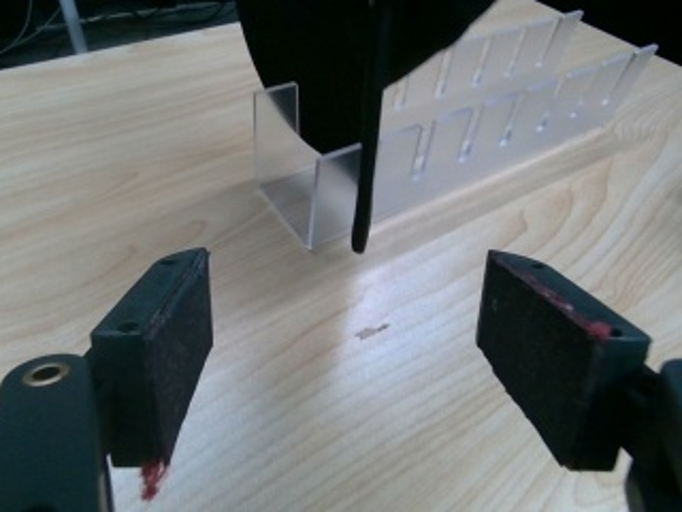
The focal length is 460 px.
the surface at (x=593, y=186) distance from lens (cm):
47
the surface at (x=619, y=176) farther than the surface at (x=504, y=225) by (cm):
7
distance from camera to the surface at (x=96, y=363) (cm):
7
